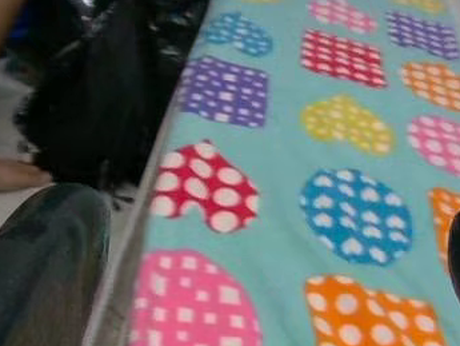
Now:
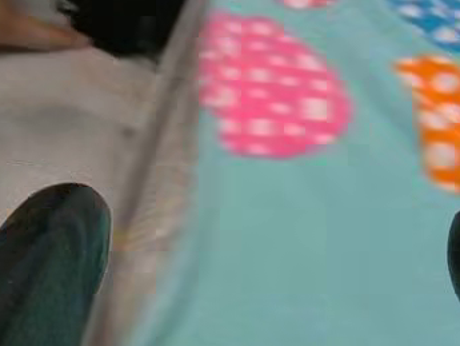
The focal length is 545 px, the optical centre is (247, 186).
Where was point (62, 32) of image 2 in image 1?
[25, 173]
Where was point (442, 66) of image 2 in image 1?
[344, 285]
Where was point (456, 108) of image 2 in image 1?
[353, 331]
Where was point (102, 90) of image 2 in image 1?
hidden
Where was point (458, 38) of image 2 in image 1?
[362, 248]
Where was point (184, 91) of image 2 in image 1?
[119, 337]
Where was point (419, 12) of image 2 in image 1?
[330, 222]
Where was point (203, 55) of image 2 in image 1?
[136, 302]
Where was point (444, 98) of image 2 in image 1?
[344, 320]
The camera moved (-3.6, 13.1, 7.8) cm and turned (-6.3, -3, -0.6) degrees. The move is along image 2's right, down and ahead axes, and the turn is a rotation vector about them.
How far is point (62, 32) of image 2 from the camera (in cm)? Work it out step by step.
Match in image 1: (25, 173)
Lens distortion: small
With the camera's turn undone = (25, 173) rotated by (6.3, 3, 0.6) degrees = (56, 111)
Shift in y = 111 − 32 = 79 px
Pixels from centre = 111 − 186 = -75 px
Depth = (focal length × move down − pixels from centre × move ahead) / shift = (545 × 13.1 − (-75) × 7.8) / 79 = (7139.5 − (-585)) / 79 = 7724.5 / 79 = 97.8 cm
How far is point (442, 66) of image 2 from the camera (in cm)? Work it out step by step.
Match in image 1: (344, 285)
Lens distortion: small
With the camera's turn undone = (344, 285) rotated by (6.3, 3, 0.6) degrees = (371, 226)
Shift in y = 226 − 66 = 160 px
Pixels from centre = 226 − 186 = 40 px
Depth = (focal length × move down − pixels from centre × move ahead) / shift = (545 × 13.1 − 40 × 7.8) / 160 = (7139.5 − 312) / 160 = 6827.5 / 160 = 42.7 cm
